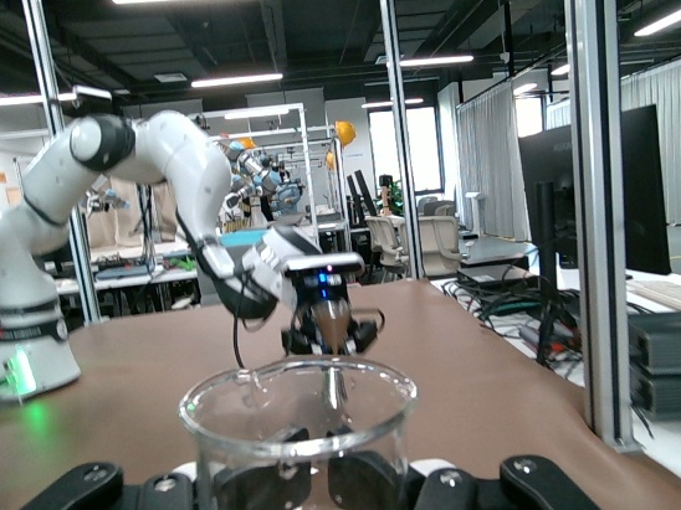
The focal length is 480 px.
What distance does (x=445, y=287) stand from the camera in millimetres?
1518

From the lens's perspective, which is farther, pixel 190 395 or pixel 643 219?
pixel 643 219

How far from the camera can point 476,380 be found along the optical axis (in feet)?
2.71

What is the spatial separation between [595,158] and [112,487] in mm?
588

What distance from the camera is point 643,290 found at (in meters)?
1.27

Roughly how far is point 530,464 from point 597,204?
53.5cm

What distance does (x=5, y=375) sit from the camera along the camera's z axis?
3.211 feet

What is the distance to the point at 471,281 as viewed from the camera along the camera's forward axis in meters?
1.46

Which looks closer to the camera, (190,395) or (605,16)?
(190,395)

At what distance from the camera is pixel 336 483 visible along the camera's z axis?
0.10 metres

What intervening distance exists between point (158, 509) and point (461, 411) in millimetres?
690

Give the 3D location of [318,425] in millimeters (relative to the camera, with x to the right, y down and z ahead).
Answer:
(-6, 46, 129)

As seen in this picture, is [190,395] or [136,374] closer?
[190,395]

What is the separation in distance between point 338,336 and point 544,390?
13.93 inches

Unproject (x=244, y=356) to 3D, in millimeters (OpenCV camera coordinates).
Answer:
(-221, 235, 1111)

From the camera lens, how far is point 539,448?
23.49 inches

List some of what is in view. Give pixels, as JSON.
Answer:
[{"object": "beaker", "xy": [297, 454]}]

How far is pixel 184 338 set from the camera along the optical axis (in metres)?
1.35
